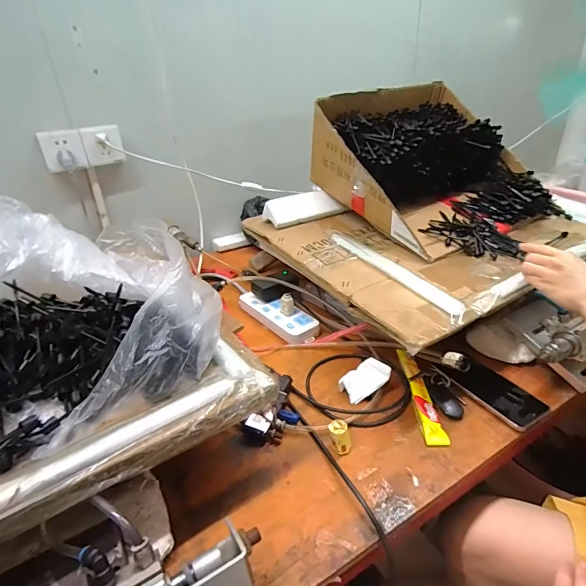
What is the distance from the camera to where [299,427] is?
540mm

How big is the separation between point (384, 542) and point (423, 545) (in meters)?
0.516

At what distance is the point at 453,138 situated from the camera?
0.808 m

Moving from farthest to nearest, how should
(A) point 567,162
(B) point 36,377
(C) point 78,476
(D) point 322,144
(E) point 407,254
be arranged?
(A) point 567,162, (D) point 322,144, (E) point 407,254, (B) point 36,377, (C) point 78,476

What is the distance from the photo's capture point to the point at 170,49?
93.0 cm

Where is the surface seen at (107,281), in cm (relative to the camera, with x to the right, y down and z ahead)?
(-27.1, -1.7, 54.1)

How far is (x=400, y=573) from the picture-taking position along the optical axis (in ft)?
2.622

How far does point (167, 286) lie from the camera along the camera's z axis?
42.5 cm

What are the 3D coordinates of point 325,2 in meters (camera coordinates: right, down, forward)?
(0.107, -0.954, 1.214)

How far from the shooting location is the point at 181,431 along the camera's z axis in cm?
38.2

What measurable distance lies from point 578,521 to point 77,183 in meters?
1.149

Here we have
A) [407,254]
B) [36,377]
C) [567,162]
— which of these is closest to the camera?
[36,377]

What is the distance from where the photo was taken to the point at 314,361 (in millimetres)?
677

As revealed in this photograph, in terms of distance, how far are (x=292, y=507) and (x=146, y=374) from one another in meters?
0.238

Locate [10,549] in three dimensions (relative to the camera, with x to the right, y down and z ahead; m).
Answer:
(-0.280, 0.255, 0.367)

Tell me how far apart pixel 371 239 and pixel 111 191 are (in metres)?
0.671

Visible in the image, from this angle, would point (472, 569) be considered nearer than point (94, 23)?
Yes

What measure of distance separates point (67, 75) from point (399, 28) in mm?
1112

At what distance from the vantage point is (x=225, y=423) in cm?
40.8

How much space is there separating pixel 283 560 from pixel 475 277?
51.5cm

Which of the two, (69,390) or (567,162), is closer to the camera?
(69,390)

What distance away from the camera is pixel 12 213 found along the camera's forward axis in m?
0.541

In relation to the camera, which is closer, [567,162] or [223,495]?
[223,495]
